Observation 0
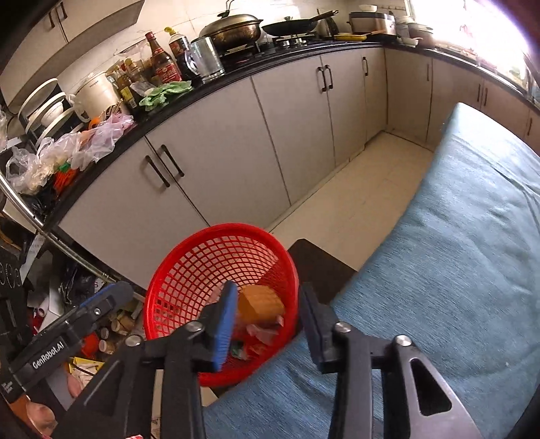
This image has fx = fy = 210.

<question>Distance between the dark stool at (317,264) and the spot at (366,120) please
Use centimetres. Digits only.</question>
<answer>118.0</answer>
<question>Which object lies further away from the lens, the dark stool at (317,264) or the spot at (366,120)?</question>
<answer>spot at (366,120)</answer>
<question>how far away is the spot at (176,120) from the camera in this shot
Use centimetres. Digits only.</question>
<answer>49.6</answer>
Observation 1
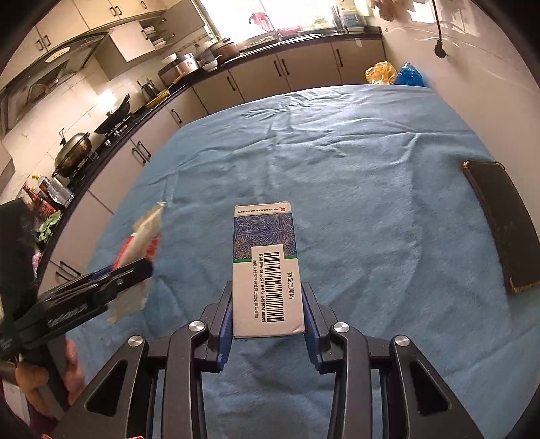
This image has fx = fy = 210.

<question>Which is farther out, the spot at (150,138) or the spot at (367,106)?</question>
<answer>spot at (150,138)</answer>
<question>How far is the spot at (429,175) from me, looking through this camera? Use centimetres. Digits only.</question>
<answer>16.7</answer>
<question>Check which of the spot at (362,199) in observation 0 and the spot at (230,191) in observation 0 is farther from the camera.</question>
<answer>spot at (362,199) in observation 0</answer>
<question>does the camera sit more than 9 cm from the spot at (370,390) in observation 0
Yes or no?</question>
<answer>No</answer>
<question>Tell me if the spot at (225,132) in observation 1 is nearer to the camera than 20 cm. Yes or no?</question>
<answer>No</answer>
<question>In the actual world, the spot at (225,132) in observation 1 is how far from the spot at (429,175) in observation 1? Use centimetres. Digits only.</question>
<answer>36.9</answer>
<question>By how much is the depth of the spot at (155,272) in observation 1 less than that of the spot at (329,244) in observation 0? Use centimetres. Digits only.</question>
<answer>71.6</answer>
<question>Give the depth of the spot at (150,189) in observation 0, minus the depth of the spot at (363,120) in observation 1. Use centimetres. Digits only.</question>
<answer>30.1</answer>
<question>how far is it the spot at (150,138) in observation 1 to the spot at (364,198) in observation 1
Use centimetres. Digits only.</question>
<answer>128.5</answer>
